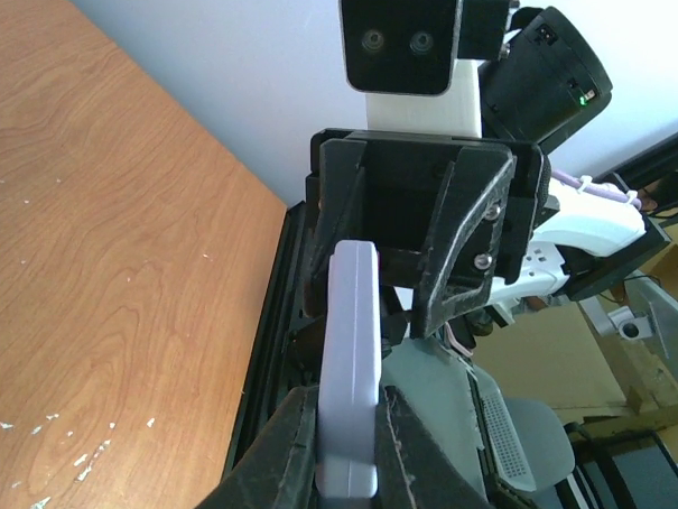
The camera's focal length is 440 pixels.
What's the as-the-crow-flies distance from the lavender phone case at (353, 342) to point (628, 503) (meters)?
~2.708 metres

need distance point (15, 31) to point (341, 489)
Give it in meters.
~0.569 metres

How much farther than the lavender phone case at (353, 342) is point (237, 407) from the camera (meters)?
~0.336 metres

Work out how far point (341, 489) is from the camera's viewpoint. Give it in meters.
~0.079 metres

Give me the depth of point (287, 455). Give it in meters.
~0.063 metres

